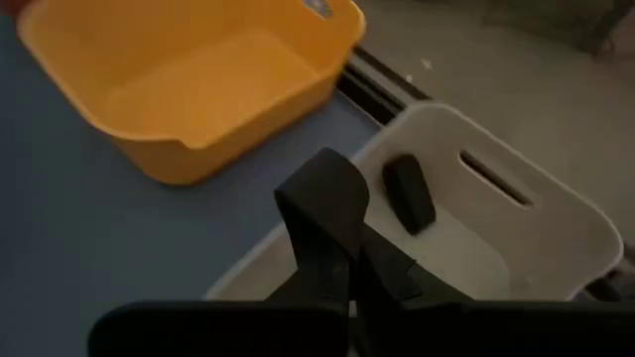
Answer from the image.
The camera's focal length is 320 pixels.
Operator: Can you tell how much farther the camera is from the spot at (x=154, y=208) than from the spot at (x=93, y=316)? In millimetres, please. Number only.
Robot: 39
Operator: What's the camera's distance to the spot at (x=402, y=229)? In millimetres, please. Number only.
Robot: 245
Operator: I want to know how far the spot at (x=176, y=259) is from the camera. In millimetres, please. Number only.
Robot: 213
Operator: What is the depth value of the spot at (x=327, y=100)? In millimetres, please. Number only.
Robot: 306
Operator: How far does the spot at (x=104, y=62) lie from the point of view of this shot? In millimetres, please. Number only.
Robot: 251
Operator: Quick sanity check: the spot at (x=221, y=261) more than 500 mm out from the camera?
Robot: no
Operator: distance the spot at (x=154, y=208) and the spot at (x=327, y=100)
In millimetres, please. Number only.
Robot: 176
